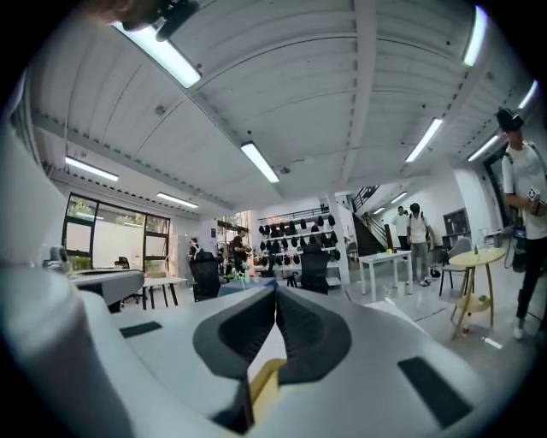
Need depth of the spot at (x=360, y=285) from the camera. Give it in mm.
Looks like 2699 millimetres.
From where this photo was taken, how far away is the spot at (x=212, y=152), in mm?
The spot at (x=212, y=152) sits about 2125 millimetres away.
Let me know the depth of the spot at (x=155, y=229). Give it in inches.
It's roughly 152.9 inches from the lens.
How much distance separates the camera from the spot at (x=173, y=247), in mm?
The depth is 3933 millimetres.
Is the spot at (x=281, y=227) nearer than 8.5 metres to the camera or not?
Yes.
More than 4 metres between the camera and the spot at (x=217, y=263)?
No.
